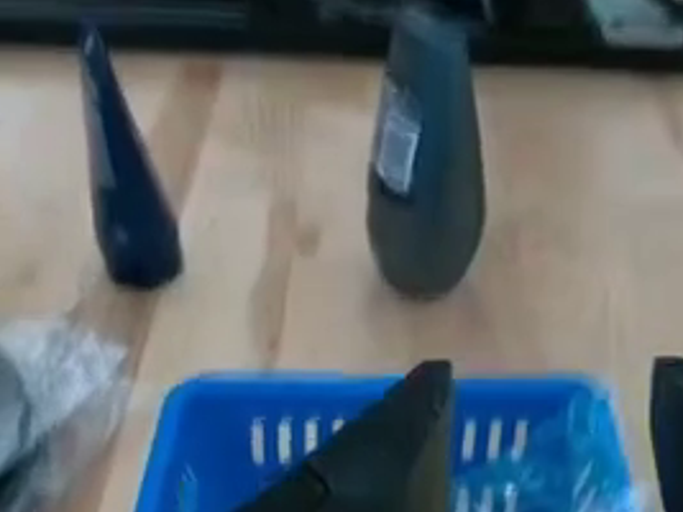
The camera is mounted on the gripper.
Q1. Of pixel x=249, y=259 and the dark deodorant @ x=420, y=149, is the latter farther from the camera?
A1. no

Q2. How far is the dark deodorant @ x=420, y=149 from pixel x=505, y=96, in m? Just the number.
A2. 0.185

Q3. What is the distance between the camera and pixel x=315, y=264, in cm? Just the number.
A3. 33.6

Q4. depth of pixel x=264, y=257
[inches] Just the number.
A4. 13.4

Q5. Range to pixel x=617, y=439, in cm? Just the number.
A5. 19.6

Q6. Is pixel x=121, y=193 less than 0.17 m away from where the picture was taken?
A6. no

